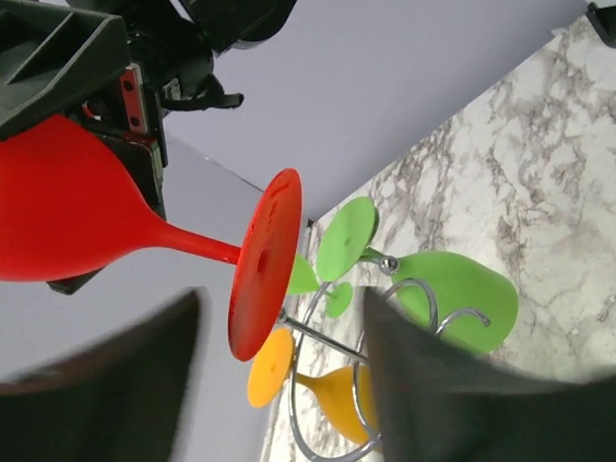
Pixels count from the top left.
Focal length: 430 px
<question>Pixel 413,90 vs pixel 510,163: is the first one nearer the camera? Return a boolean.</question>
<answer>false</answer>
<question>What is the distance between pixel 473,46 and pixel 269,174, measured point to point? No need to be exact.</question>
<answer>21 inches or so.</answer>
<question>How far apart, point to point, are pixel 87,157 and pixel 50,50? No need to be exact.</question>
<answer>2 inches or so.</answer>
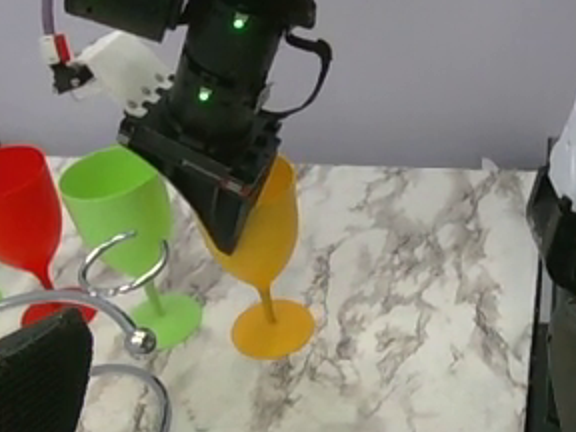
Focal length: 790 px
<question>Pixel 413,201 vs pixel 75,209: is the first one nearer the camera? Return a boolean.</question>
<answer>false</answer>
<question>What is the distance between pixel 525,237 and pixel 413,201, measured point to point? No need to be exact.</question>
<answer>5 inches or so.</answer>
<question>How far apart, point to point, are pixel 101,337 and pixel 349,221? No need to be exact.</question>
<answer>11 inches or so.</answer>
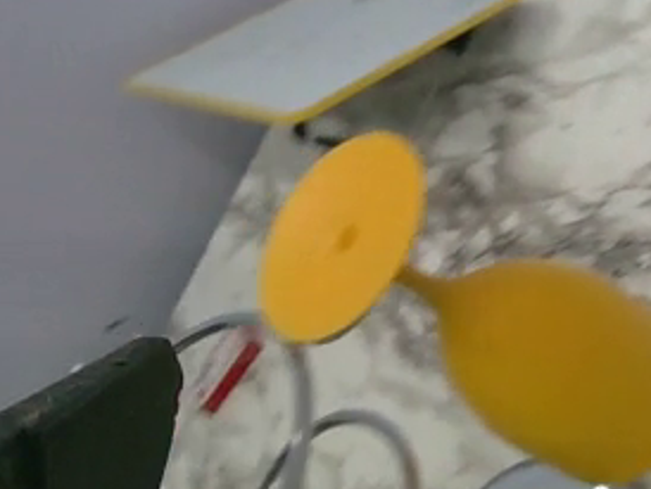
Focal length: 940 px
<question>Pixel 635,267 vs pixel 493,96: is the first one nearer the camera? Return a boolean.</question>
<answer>true</answer>
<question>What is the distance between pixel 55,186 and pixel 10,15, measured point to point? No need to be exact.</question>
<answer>6 inches or so.</answer>
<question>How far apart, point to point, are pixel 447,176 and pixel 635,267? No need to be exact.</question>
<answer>7 inches or so.</answer>
